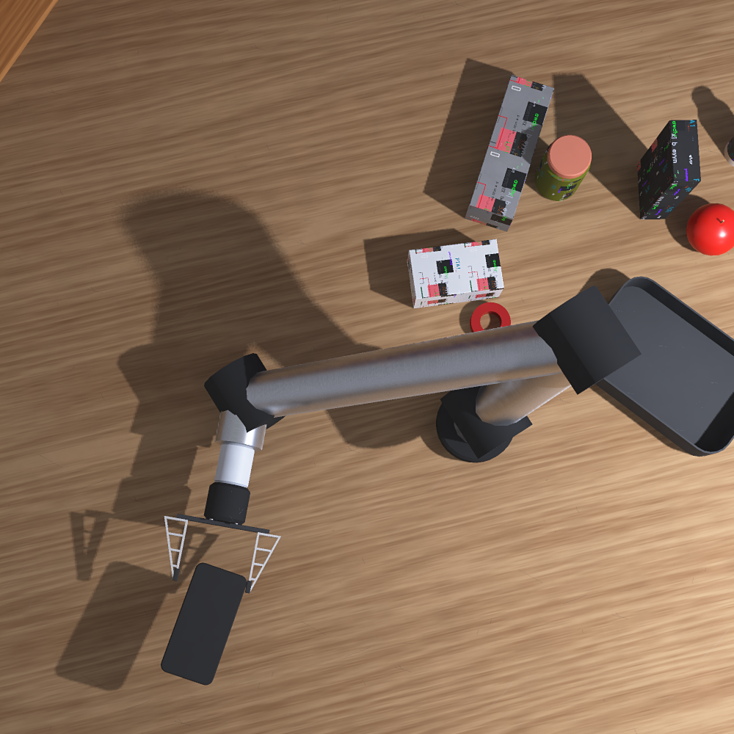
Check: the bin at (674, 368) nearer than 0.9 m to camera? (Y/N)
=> N
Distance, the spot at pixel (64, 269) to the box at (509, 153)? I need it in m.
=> About 0.69 m apart.
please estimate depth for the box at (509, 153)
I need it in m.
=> Approximately 1.65 m.
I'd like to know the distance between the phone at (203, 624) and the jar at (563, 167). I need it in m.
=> Just about 0.81 m.
